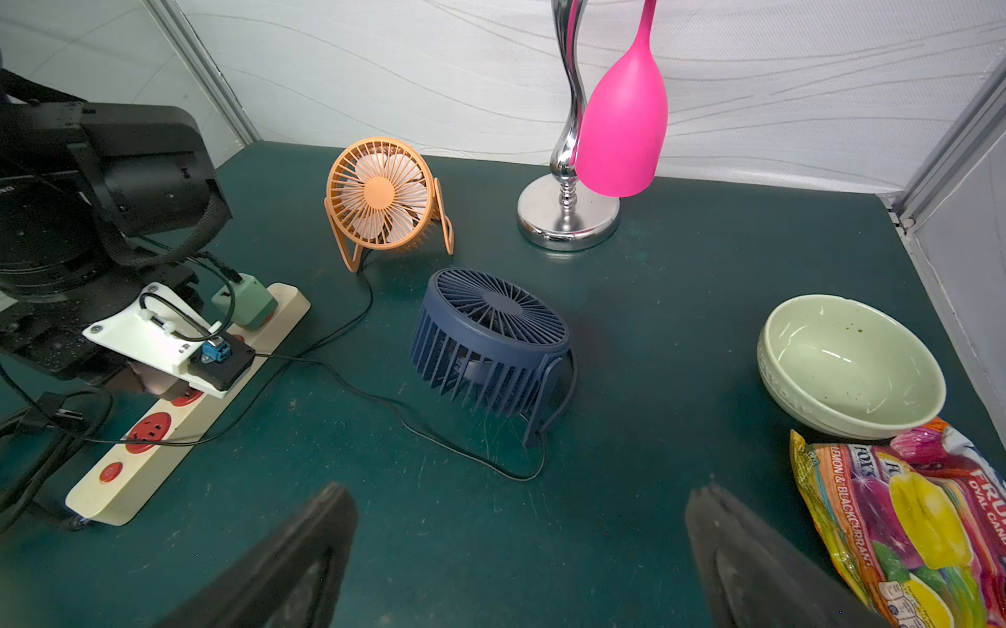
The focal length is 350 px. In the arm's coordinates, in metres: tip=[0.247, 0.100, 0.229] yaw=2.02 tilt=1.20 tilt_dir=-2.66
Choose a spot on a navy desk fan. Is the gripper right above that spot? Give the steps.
Navy desk fan: pixel (490, 341)
Spot straight below the gripper: (541, 595)
Offset right in the picture ~ -0.027 m
Offset up in the picture ~ 0.122 m
Picture right, in the arm's axes = (cos(yaw), sin(yaw)) = (cos(2.02), sin(2.02)) = (-0.434, 0.901)
Picture up, in the arm's axes = (-sin(yaw), cos(yaw)) = (-0.901, -0.434)
Move = offset right * picture right + offset up * picture up = -0.027 * (-0.434, 0.901) + 0.122 * (-0.901, -0.434) = (-0.098, -0.077) m
New position = tip + move = (0.247, 0.100) + (-0.098, -0.077) = (0.149, 0.023) m
Length of the move = sqrt((-0.098)**2 + (-0.077)**2) = 0.125 m
Lined up (within 0.02 m)? 0.125 >= 0.02, so no
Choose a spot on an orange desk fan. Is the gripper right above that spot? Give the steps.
Orange desk fan: pixel (385, 199)
Spot straight below the gripper: (541, 595)
Offset right in the picture ~ -0.172 m
Offset up in the picture ~ 0.353 m
Picture right, in the arm's axes = (cos(yaw), sin(yaw)) = (cos(2.02), sin(2.02)) = (-0.434, 0.901)
Picture up, in the arm's axes = (-sin(yaw), cos(yaw)) = (-0.901, -0.434)
Move = offset right * picture right + offset up * picture up = -0.172 * (-0.434, 0.901) + 0.353 * (-0.901, -0.434) = (-0.243, -0.308) m
New position = tip + move = (0.247, 0.100) + (-0.243, -0.308) = (0.004, -0.208) m
Length of the move = sqrt((-0.243)**2 + (-0.308)**2) = 0.392 m
Lined up (within 0.02 m)? 0.392 >= 0.02, so no
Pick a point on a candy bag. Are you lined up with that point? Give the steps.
Candy bag: pixel (906, 504)
Spot straight below the gripper: (541, 595)
Offset right in the picture ~ 0.230 m
Offset up in the picture ~ 0.036 m
Picture right, in the arm's axes = (cos(yaw), sin(yaw)) = (cos(2.02), sin(2.02)) = (-0.434, 0.901)
Picture up, in the arm's axes = (-sin(yaw), cos(yaw)) = (-0.901, -0.434)
Move = offset right * picture right + offset up * picture up = 0.230 * (-0.434, 0.901) + 0.036 * (-0.901, -0.434) = (-0.132, 0.192) m
New position = tip + move = (0.247, 0.100) + (-0.132, 0.192) = (0.115, 0.292) m
Length of the move = sqrt((-0.132)**2 + 0.192**2) = 0.233 m
Lined up (within 0.02 m)? 0.233 >= 0.02, so no
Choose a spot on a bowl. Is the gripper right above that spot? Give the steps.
Bowl: pixel (846, 369)
Spot straight below the gripper: (541, 595)
Offset right in the picture ~ 0.281 m
Offset up in the picture ~ 0.149 m
Picture right, in the arm's axes = (cos(yaw), sin(yaw)) = (cos(2.02), sin(2.02)) = (-0.434, 0.901)
Picture up, in the arm's axes = (-sin(yaw), cos(yaw)) = (-0.901, -0.434)
Move = offset right * picture right + offset up * picture up = 0.281 * (-0.434, 0.901) + 0.149 * (-0.901, -0.434) = (-0.256, 0.189) m
New position = tip + move = (0.247, 0.100) + (-0.256, 0.189) = (-0.009, 0.289) m
Length of the move = sqrt((-0.256)**2 + 0.189**2) = 0.318 m
Lined up (within 0.02 m)? 0.318 >= 0.02, so no
